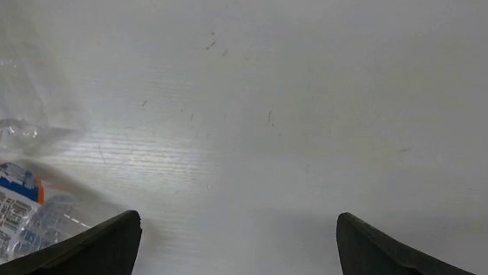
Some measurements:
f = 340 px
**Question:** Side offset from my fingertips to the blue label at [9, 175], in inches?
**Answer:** Maybe 7.3 in left.

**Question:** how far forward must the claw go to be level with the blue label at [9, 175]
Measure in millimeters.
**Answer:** Estimated 90 mm.

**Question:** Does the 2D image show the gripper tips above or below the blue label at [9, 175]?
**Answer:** The gripper tips appear below the blue label at [9, 175] in the 2D image.

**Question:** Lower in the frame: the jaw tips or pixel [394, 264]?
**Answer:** Pixel [394, 264] is lower in the frame.

